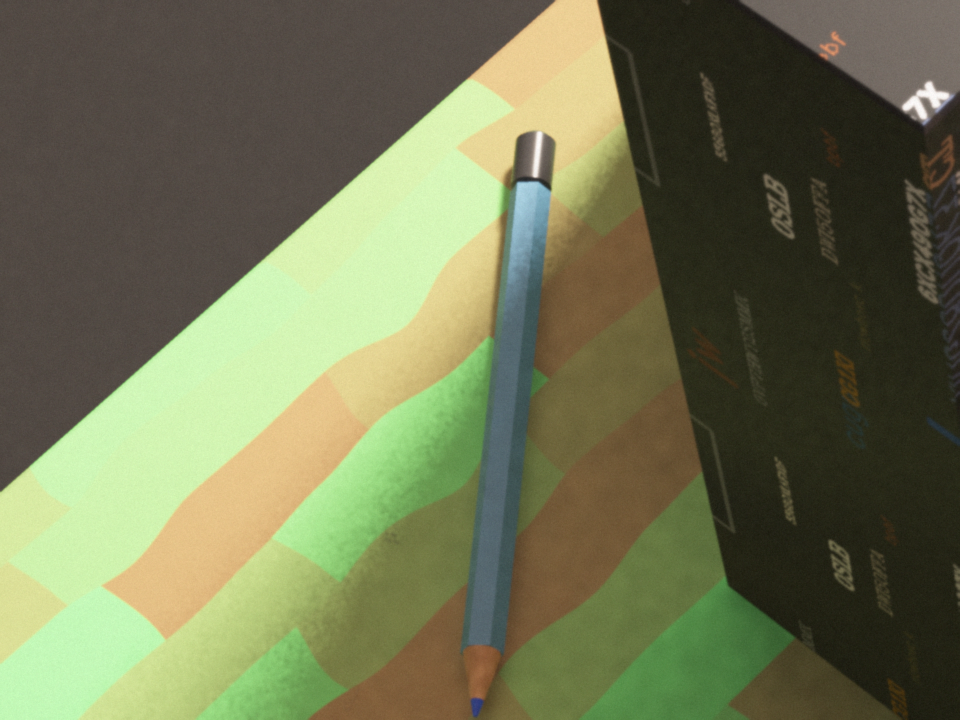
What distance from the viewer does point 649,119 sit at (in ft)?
1.938

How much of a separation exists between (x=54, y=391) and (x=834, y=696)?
3.110 feet

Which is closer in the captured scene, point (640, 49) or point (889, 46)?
point (889, 46)

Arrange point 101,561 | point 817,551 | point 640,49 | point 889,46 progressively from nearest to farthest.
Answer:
point 889,46 → point 640,49 → point 817,551 → point 101,561

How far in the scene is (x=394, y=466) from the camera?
0.743m

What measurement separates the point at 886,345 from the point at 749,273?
29 mm

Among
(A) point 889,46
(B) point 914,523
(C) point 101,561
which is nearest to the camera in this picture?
(A) point 889,46

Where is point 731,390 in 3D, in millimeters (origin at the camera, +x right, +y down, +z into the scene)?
(40, 5, 646)

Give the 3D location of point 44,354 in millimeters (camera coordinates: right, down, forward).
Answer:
(-175, -2, 1633)

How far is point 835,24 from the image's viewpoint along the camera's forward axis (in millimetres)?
535

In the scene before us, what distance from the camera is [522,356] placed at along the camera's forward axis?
0.743 meters

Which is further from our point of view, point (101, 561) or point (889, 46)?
point (101, 561)

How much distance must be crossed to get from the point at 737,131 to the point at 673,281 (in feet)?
0.211

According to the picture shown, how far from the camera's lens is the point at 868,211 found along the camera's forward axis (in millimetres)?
556

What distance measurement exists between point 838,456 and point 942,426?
0.139ft

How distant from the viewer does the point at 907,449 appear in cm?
60.8

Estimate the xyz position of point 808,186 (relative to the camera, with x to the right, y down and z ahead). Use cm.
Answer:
(4.6, -2.4, 56.5)

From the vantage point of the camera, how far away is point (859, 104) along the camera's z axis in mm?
533

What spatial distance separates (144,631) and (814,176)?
8.50 inches

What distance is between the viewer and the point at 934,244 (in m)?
0.547

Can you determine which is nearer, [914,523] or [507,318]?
[914,523]

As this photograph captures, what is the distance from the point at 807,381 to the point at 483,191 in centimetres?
16.6

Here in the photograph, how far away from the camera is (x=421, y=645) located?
72.3 cm
